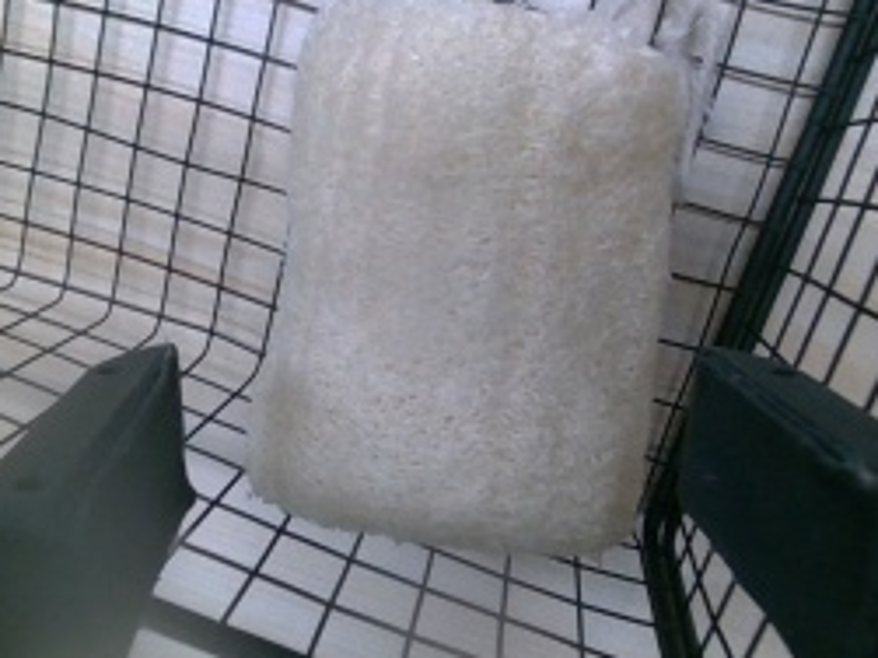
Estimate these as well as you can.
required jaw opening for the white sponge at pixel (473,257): 5.4 cm.
